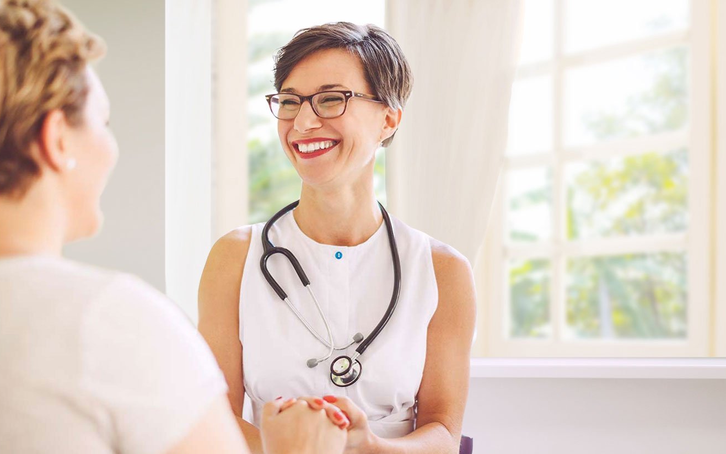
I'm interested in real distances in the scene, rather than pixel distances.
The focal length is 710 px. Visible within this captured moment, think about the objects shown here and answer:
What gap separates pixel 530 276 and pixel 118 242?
2127 mm

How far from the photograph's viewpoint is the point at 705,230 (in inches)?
126

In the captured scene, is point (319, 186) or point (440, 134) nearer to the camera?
point (319, 186)

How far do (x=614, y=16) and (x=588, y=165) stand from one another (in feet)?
2.43

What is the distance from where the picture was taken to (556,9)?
3.46 metres

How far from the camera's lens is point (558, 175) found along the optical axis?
11.6ft

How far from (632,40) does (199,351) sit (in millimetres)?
3350

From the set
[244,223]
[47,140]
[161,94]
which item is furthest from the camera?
[244,223]

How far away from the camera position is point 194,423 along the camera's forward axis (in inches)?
22.2

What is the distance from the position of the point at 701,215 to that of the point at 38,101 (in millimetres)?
3181

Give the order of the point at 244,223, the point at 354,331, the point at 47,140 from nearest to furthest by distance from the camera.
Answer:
the point at 47,140 < the point at 354,331 < the point at 244,223

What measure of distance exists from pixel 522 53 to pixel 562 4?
297 mm

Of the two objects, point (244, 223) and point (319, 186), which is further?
point (244, 223)

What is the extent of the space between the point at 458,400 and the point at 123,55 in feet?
5.32

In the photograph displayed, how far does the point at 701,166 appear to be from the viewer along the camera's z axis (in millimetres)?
3202

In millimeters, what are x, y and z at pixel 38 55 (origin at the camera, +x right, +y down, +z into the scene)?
(-265, -140, 585)

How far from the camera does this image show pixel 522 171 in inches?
144

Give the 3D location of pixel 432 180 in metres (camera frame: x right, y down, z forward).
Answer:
(0.24, -0.16, 2.48)

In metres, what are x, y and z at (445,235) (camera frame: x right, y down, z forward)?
(0.29, 0.03, 2.46)

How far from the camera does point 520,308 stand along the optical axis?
3.72 metres

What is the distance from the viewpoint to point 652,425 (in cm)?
227

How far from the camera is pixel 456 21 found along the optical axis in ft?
8.23

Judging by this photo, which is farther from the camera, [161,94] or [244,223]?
[244,223]
